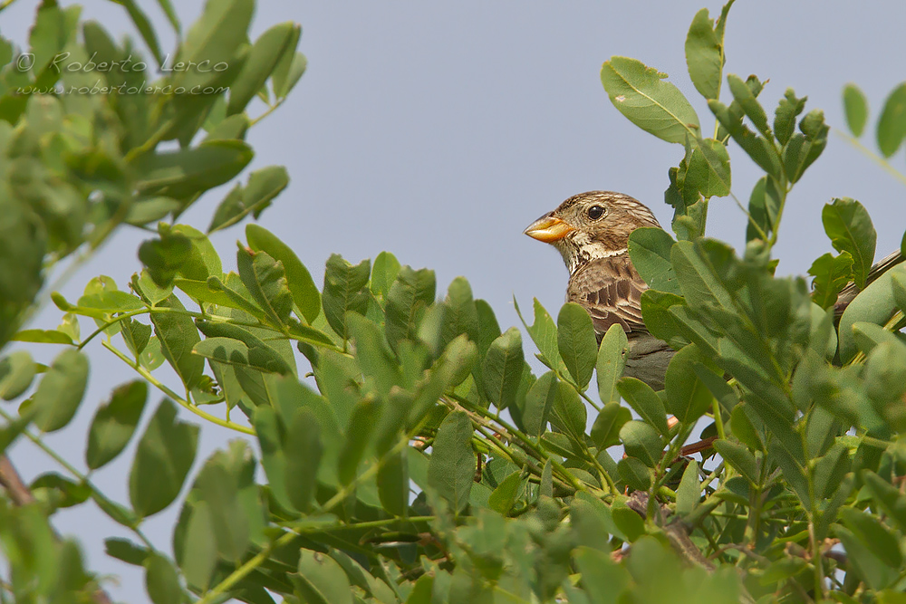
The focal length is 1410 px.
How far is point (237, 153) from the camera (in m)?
0.36
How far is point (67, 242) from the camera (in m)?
0.36
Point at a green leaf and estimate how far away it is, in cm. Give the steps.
Pixel: (161, 461)
Opposite edges: (143, 517), (175, 407)
Size in the image = √((175 − 143)² + (517 − 407)²) = 115 px
Real size ≈ 3.1 cm
Distance = focal length × real size / size in the image = 1410 × 3.1 / 115 = 38.0 cm
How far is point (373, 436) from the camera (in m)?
0.38
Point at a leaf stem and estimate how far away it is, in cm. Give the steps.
Pixel: (175, 395)
Opposite edges: (101, 342), (253, 435)
Size in the image = √((253 − 101)² + (435 − 342)²) = 178 px
Real size ≈ 5.6 cm
Distance = focal length × real size / size in the image = 1410 × 5.6 / 178 = 44.4 cm
